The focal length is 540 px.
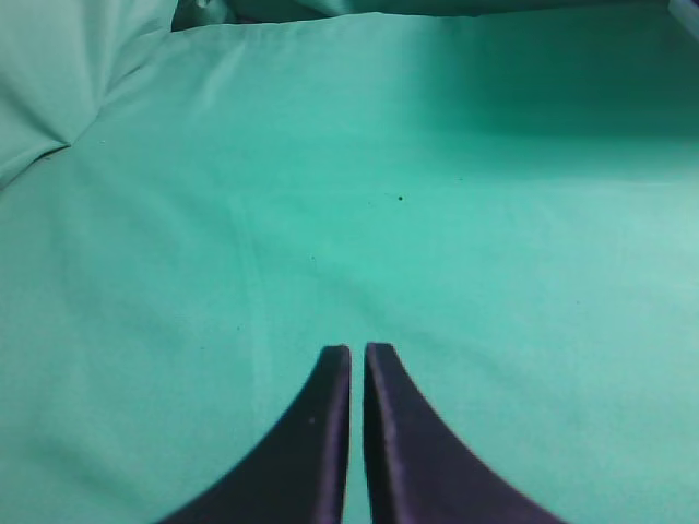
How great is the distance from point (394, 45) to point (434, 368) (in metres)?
0.45

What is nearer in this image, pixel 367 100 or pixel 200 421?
pixel 200 421

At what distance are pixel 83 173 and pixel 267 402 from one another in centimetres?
29.1

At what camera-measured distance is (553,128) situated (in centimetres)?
44.3

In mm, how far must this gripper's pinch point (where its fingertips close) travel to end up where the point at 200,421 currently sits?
167

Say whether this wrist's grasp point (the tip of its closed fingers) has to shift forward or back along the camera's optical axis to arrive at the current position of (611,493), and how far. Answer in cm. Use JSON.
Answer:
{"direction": "forward", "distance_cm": 9.9}

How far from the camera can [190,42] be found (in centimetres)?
67.1

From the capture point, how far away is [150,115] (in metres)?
0.52

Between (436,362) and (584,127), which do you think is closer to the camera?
(436,362)

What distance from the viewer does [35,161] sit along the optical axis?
1.541 ft

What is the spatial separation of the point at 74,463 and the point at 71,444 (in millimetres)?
10

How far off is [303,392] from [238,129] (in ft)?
1.39

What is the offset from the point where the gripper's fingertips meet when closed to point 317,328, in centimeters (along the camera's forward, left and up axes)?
(17.8, 2.0, -1.5)

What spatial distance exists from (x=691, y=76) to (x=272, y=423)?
1.593 feet

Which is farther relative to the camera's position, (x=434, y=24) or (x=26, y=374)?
(x=434, y=24)

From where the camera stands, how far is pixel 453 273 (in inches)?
12.71

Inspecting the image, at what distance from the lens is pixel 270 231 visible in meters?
0.37

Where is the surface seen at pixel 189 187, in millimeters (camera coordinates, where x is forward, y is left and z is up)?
(420, 125, 45)

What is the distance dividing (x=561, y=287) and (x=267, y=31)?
526 mm

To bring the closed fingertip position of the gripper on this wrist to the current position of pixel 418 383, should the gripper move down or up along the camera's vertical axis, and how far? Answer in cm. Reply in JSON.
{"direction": "down", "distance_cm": 3.7}

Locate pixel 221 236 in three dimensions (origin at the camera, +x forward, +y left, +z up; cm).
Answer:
(36.9, 8.8, 0.5)

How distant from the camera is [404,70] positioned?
558 mm

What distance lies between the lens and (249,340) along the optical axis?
0.30 m

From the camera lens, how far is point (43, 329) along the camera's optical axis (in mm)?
317

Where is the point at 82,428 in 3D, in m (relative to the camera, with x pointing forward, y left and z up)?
(0.264, 0.130, -0.090)

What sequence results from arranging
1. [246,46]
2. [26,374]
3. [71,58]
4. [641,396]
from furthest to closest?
[246,46] > [71,58] > [26,374] > [641,396]

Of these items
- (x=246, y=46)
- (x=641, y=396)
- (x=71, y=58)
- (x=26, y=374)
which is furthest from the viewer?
(x=246, y=46)
